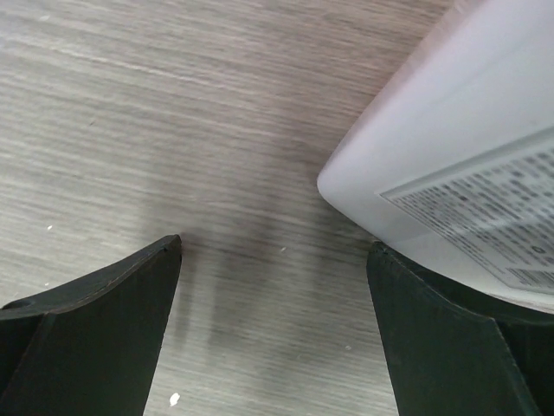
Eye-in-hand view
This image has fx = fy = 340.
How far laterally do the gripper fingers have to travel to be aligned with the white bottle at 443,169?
Probably 41 millimeters to the right.

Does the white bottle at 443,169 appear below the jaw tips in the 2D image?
No.

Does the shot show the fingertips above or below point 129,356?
In the shot, the fingertips are above point 129,356.

